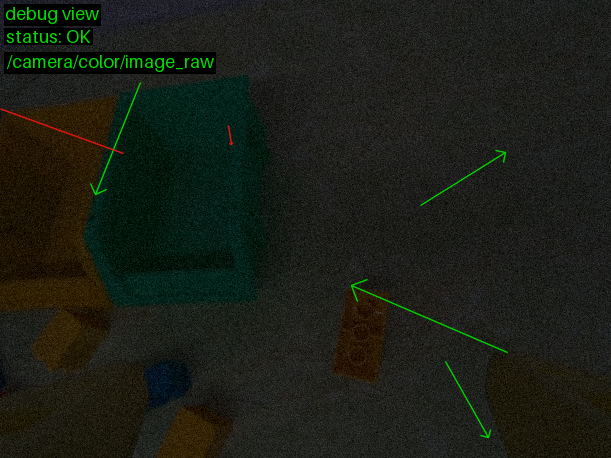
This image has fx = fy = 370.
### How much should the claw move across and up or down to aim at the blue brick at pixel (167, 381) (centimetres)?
Left 10.4 cm; down 14.1 cm.

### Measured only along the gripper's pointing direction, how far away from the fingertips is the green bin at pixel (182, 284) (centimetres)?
17.4 cm.

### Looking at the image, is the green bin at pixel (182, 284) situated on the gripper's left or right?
Left.

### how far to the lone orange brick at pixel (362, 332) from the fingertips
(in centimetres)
18.8 cm.

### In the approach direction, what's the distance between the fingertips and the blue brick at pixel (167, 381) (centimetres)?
12.9 cm.

